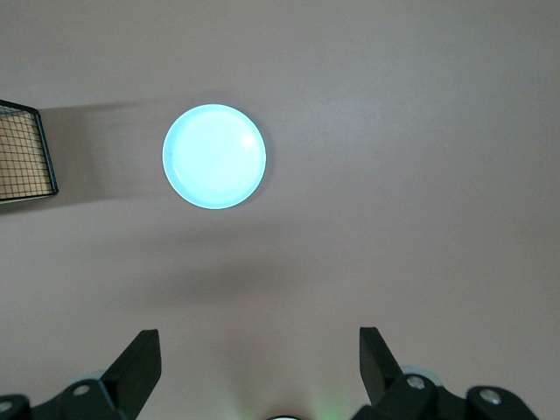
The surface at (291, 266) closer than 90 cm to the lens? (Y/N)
Y

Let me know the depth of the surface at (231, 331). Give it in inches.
26.2 in

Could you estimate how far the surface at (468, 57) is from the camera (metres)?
0.587 m

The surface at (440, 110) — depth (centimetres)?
60.0 cm

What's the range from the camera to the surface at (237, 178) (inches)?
24.5 in

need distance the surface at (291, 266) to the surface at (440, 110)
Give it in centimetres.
39.1 cm

